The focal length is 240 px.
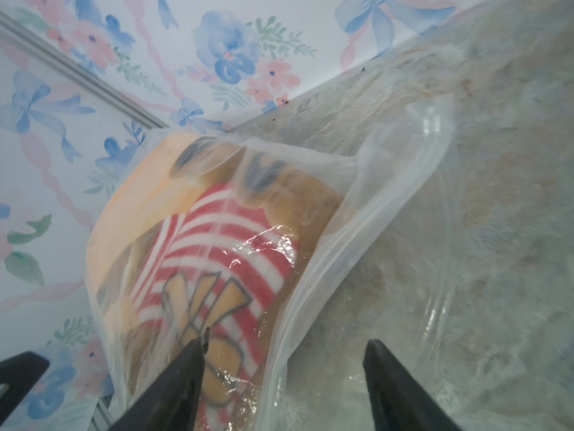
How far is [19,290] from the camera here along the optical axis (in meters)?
0.54

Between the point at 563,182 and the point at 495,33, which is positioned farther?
the point at 495,33

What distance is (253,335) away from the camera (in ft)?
0.70

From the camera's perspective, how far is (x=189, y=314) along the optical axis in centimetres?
23.7

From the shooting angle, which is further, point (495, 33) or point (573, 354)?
point (495, 33)

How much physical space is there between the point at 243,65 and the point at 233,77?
45 millimetres

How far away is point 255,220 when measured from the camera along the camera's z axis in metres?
0.26

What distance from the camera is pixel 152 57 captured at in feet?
1.89

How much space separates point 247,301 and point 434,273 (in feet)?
0.68

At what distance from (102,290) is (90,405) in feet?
1.72

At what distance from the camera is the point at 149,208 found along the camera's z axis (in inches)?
13.57

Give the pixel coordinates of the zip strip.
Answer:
[430,123]

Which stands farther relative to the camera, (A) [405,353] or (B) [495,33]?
(B) [495,33]

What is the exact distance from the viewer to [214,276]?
0.791 ft

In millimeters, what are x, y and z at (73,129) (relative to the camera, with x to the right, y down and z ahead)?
(-557, -210, 634)

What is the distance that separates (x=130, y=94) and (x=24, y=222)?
40.1cm

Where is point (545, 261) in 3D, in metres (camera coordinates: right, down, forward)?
(0.237, 0.039, 0.218)

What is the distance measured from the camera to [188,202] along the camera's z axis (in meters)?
0.31
